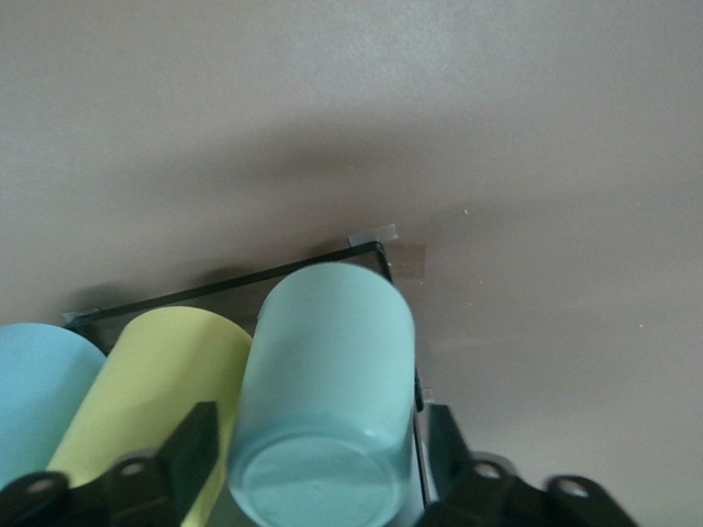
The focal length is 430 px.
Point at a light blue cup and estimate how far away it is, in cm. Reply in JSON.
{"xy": [321, 452], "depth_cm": 12.5}
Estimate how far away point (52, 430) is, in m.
0.18
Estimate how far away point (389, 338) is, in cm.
15.6
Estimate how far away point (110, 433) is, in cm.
15.1
